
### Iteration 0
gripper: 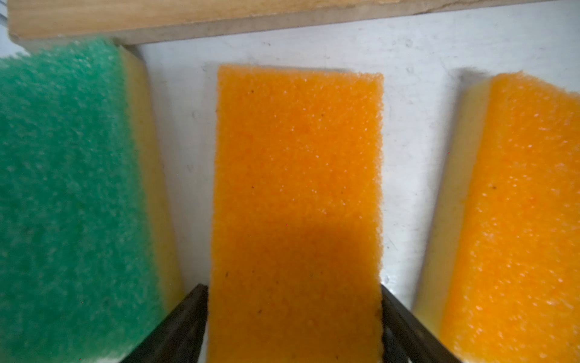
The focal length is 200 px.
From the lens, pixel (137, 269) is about 0.08 m away.
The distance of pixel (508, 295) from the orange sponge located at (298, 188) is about 0.10 m.
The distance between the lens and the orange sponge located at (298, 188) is 0.08 m.
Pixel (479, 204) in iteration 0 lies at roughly 0.09 m from the camera.

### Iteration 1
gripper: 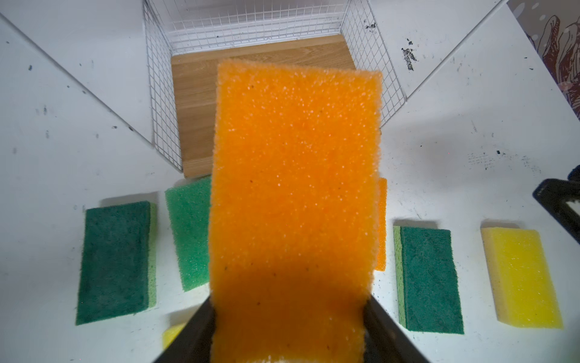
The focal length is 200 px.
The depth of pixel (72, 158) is 0.27 m.
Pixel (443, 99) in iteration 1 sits 0.36 m from the camera.
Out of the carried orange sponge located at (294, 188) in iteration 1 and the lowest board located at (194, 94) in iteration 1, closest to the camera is the carried orange sponge.
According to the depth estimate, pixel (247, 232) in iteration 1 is 0.08 m from the camera.
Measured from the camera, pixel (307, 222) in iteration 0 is 0.08 m away.
